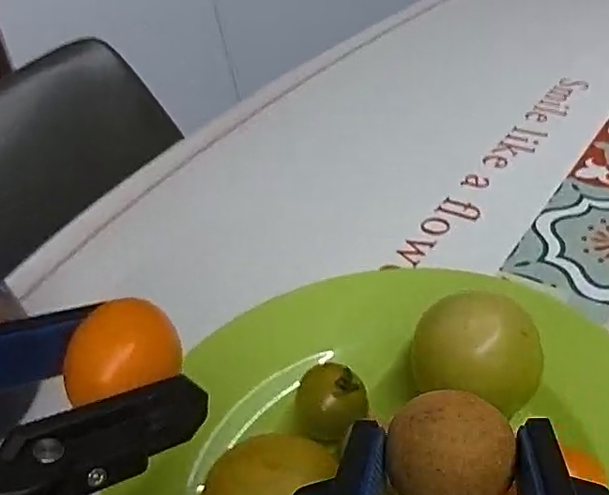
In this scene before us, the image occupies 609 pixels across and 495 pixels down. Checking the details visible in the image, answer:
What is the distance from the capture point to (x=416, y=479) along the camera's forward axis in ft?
0.345

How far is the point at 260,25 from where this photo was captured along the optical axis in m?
1.095

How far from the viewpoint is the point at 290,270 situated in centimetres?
31.4

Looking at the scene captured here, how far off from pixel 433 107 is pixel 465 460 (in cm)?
36.1

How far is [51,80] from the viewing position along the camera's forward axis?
454mm

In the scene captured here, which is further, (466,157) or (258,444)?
(466,157)

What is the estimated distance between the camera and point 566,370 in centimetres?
20.0

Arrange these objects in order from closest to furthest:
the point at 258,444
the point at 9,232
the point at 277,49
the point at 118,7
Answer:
the point at 258,444
the point at 9,232
the point at 118,7
the point at 277,49

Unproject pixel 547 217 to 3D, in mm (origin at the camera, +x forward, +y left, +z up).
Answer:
(295, -131, 17)

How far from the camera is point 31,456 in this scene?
106 mm

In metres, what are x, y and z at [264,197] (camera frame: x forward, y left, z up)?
(0.378, 0.027, 0.032)

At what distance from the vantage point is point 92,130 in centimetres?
46.9

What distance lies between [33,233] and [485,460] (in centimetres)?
42.5

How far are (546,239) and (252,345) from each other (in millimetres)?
159

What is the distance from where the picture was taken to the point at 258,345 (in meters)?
0.252

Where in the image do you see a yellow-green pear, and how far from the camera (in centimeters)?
[265, 483], 16.2 centimeters

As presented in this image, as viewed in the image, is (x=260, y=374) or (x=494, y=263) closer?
(x=260, y=374)

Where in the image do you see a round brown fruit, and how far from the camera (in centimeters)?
[450,454], 10.0 centimeters

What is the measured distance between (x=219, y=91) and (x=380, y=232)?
33.35 inches

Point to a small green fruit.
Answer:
[331,401]
